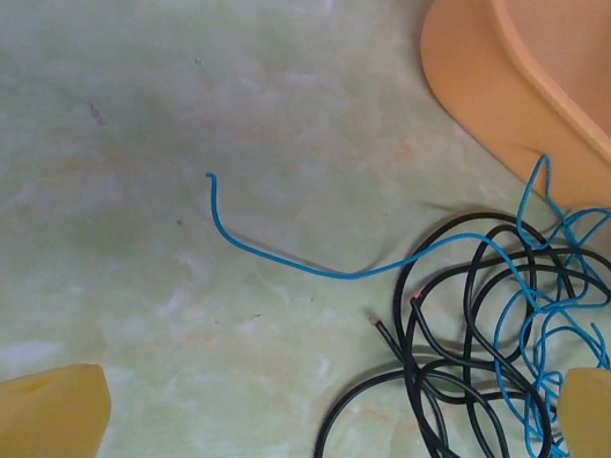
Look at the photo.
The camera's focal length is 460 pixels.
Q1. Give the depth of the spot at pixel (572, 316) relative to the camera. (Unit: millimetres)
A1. It's roughly 239 mm from the lens.

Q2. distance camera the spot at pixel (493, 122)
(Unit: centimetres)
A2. Close to 20.4 cm.

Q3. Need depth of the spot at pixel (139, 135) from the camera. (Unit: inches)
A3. About 6.9 in.

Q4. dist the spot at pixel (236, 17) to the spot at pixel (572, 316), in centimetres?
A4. Best guess: 22.7 cm.

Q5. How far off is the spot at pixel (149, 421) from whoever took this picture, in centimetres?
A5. It's about 16.4 cm away.

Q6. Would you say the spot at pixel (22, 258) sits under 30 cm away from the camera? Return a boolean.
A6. true

